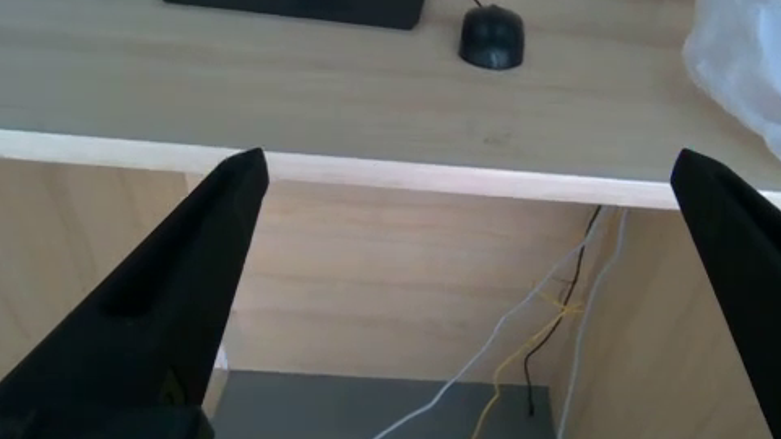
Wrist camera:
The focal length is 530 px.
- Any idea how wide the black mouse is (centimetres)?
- Roughly 4.8 centimetres
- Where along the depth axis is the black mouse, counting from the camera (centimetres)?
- Roughly 39.7 centimetres
